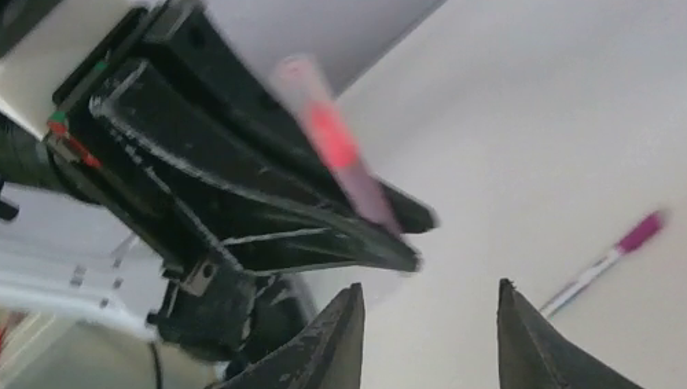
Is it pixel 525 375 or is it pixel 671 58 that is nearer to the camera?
pixel 525 375

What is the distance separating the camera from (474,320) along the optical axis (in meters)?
0.51

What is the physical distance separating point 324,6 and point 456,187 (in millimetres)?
303

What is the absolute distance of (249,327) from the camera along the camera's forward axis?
53.4 cm

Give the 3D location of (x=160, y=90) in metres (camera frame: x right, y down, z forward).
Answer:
(-0.059, -0.034, 0.209)

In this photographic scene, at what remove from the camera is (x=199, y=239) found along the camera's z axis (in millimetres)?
255

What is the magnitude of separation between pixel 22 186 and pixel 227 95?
122mm

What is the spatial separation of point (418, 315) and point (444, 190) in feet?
0.43

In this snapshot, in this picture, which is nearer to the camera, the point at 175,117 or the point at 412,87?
the point at 175,117

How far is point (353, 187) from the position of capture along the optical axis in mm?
222

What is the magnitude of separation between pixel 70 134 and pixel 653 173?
43.7 cm

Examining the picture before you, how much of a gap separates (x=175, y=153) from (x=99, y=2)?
2.20 inches

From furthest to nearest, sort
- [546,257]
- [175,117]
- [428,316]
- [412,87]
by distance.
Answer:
[412,87]
[428,316]
[546,257]
[175,117]

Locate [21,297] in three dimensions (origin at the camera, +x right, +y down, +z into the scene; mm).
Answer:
(-248, 82, 500)

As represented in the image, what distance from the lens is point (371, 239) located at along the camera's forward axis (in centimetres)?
23.5

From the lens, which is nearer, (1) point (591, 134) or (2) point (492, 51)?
(1) point (591, 134)

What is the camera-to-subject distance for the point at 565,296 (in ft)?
1.51

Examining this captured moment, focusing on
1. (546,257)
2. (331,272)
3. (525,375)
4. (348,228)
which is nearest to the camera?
(525,375)

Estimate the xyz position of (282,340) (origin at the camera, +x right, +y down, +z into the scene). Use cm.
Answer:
(-5.7, 14.3, 58.6)

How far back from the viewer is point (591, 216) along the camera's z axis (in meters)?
0.49

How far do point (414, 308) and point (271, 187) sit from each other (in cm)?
35.7

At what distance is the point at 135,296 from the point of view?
19.96 inches

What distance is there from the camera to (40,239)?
0.52 meters
